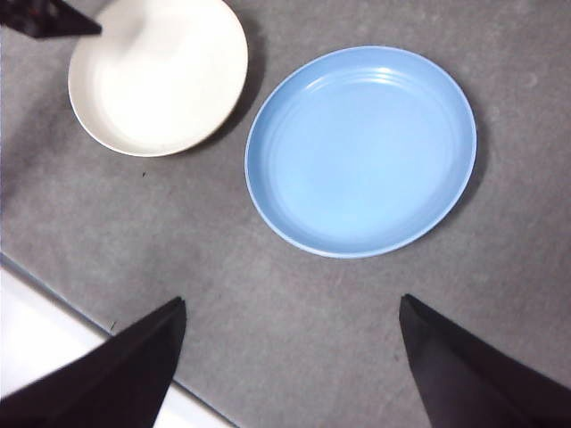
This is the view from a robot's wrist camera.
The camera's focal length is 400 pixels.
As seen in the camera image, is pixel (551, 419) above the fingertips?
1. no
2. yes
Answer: 1
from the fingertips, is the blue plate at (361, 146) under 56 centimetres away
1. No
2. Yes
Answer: 2
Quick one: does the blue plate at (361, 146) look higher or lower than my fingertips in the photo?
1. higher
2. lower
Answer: 1
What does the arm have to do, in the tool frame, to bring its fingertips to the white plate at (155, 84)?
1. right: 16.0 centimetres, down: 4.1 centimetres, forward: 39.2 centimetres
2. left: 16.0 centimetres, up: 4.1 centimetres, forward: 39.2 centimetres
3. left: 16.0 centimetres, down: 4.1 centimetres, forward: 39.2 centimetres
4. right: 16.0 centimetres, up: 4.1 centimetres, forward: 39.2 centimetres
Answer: 2
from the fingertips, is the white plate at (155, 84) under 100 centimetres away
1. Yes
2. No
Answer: 1
